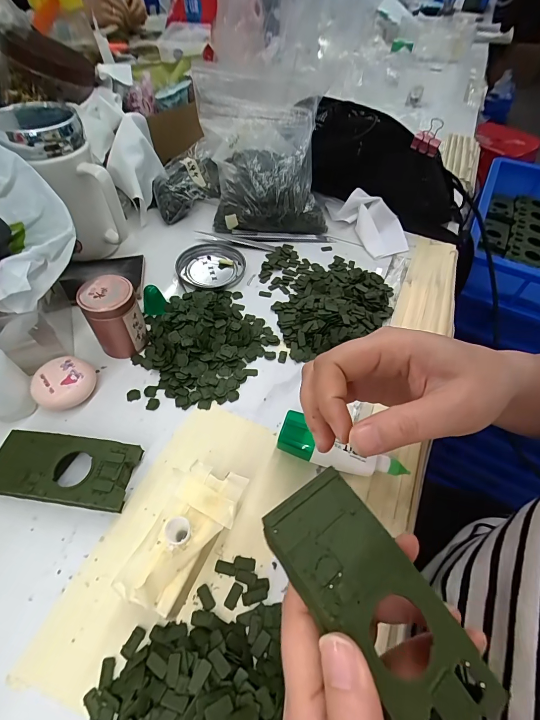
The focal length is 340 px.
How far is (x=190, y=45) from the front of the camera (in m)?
0.85

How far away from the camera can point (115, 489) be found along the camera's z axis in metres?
0.24

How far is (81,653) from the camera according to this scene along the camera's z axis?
7.90 inches

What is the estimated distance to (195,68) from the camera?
40.3 cm

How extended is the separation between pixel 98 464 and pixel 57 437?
43mm

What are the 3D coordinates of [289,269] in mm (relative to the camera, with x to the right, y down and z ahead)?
(24, -110, 415)

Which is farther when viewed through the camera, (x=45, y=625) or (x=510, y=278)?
(x=510, y=278)

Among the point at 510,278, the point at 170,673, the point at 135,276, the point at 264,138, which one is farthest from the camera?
the point at 510,278

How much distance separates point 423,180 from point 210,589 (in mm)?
519

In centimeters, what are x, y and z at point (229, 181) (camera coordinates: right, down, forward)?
(-5.1, -22.4, 43.1)

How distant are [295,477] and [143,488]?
114mm

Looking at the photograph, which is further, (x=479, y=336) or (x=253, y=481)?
(x=479, y=336)

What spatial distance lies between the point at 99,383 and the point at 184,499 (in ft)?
0.49

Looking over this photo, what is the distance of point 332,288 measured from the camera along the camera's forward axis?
384 millimetres

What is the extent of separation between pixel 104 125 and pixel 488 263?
0.54 meters

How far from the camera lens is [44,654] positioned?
199mm

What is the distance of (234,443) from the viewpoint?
0.924 feet

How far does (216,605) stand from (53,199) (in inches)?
13.36

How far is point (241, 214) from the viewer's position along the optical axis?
0.43m

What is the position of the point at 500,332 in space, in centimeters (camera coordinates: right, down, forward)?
(36.2, -4.4, 53.9)

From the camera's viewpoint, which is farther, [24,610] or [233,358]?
[233,358]

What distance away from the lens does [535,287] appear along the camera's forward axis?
468 mm

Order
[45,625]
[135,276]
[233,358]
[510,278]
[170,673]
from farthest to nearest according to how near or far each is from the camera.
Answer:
1. [510,278]
2. [135,276]
3. [233,358]
4. [45,625]
5. [170,673]
